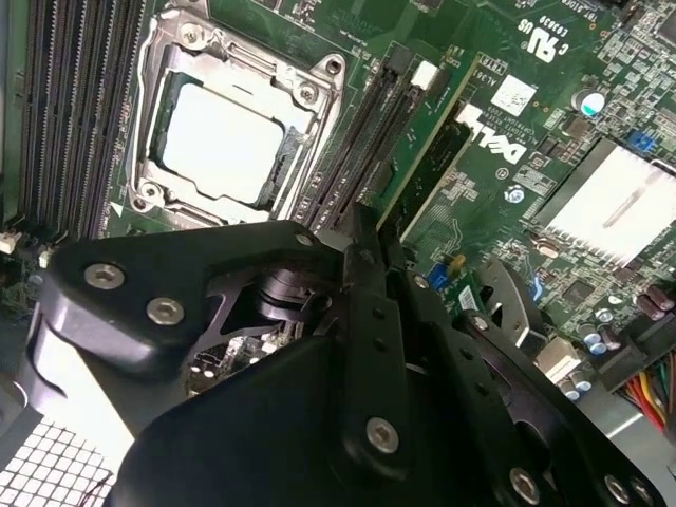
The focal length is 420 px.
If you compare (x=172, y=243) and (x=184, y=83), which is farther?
(x=184, y=83)

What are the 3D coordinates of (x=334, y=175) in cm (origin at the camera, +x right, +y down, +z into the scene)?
(-0.1, -3.2, 18.1)

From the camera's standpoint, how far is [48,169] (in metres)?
0.188

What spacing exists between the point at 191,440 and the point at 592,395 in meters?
0.251

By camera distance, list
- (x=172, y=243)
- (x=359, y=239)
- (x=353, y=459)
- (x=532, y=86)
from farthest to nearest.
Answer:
(x=532, y=86), (x=359, y=239), (x=172, y=243), (x=353, y=459)

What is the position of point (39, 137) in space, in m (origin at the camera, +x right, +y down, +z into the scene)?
(-0.130, -0.049, 0.181)

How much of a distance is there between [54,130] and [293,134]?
0.105 meters

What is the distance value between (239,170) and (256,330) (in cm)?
9.0

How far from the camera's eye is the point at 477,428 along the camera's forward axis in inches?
2.93

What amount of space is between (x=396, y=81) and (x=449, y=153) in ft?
0.112

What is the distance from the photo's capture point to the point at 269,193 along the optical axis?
0.604 ft

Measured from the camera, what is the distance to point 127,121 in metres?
0.176

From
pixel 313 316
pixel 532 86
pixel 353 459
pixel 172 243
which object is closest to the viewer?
pixel 353 459

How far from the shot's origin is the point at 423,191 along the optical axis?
15.7 cm

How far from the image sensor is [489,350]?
0.375 feet

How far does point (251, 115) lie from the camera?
0.538 feet

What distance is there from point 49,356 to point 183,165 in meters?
0.119

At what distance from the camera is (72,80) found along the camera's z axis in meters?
0.166

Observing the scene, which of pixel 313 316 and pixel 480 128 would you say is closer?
pixel 313 316

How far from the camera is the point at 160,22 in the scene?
15.0 cm

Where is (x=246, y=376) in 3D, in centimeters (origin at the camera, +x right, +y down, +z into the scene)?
(-1.6, 2.2, 7.3)

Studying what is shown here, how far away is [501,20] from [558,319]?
149mm

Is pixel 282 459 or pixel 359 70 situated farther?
pixel 359 70
